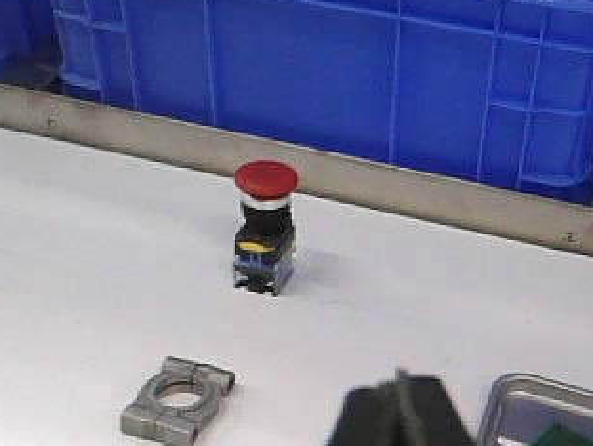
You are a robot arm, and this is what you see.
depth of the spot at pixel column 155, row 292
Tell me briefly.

Estimated at 0.575 metres.

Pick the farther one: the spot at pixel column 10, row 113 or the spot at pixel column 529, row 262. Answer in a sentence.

The spot at pixel column 10, row 113 is the farther one.

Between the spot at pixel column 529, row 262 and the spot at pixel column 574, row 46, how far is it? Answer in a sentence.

It comes to 0.148 metres.

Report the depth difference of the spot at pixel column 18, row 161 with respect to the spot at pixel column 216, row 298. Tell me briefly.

0.144 metres farther.

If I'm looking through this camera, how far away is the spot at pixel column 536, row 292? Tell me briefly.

Approximately 0.581 metres.

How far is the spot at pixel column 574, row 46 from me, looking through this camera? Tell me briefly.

Estimated at 0.544 metres.

